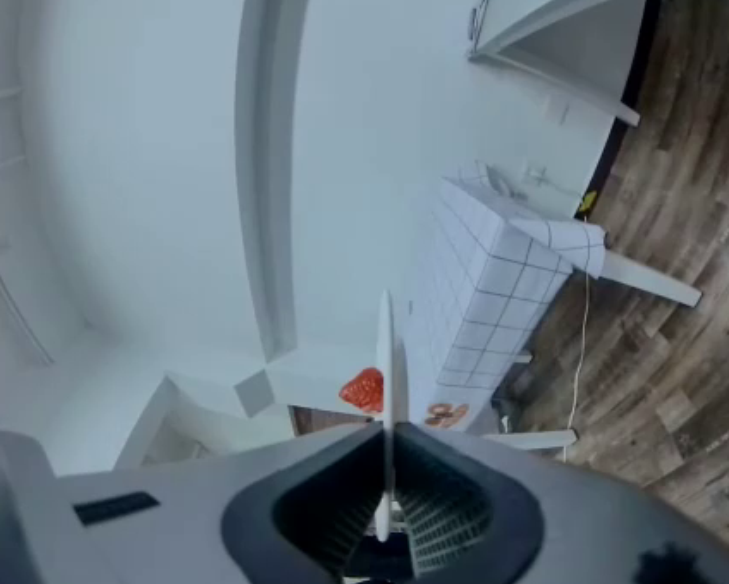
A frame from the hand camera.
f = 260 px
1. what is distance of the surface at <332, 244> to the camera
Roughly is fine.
Around 112 cm.
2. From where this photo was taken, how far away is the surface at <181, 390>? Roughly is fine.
Around 148 cm.
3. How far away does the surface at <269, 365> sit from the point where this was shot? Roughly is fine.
Around 144 cm.
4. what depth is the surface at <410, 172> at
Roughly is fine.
Around 90 cm.
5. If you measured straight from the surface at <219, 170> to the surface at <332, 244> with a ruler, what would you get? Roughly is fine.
Around 53 cm.
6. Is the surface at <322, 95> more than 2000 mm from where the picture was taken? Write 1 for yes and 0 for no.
0
